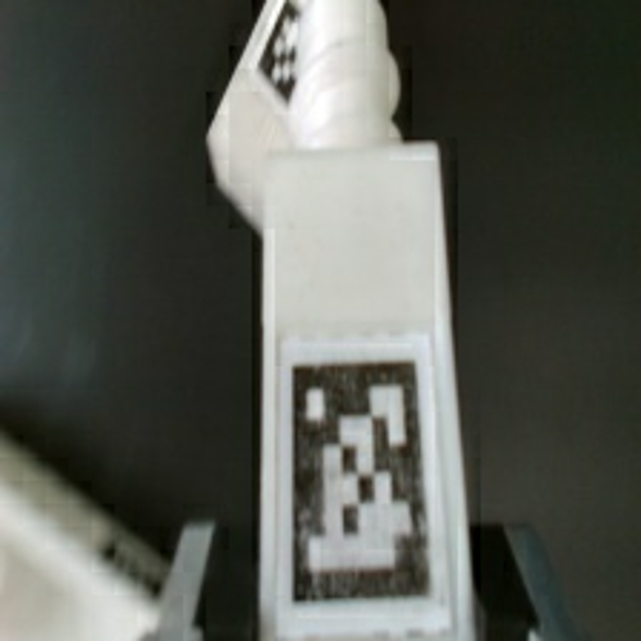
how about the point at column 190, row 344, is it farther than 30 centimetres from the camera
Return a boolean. False
